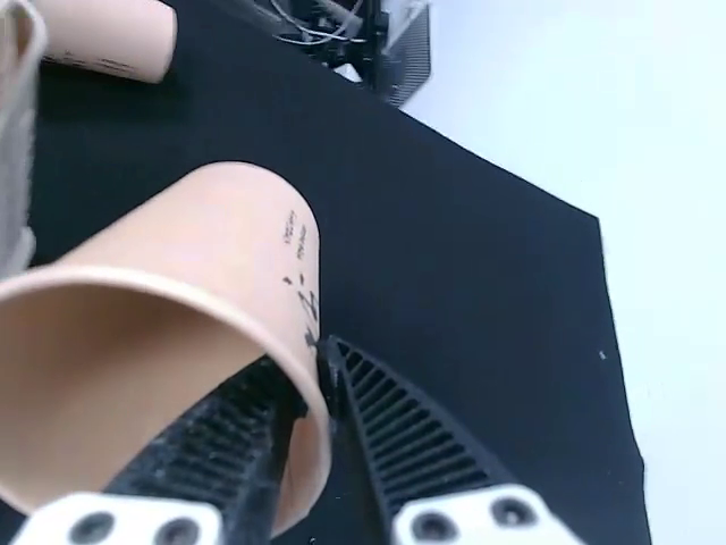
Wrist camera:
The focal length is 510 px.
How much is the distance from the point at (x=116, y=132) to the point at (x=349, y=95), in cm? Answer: Around 21.7 centimetres.
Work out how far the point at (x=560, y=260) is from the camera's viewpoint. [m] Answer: 0.551 metres, roughly.
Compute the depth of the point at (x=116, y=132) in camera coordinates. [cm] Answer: The depth is 34.7 centimetres.
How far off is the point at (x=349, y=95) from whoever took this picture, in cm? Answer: The camera is 48.1 centimetres from the point at (x=349, y=95).
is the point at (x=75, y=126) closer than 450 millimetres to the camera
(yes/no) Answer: Yes.
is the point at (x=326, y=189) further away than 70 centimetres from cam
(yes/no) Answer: No.
